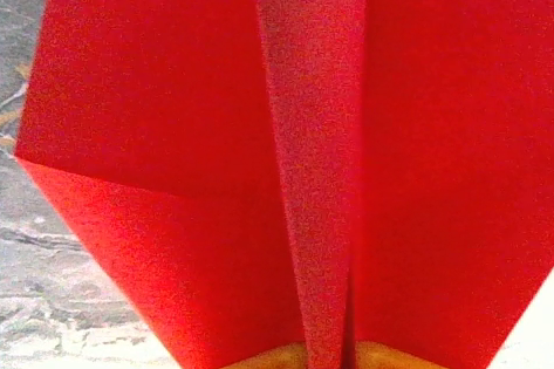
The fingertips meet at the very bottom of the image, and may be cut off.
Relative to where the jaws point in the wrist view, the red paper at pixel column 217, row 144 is 4 centimetres up.
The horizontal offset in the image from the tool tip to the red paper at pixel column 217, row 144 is 2 centimetres to the left.
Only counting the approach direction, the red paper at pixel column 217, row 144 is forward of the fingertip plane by 1 centimetre.
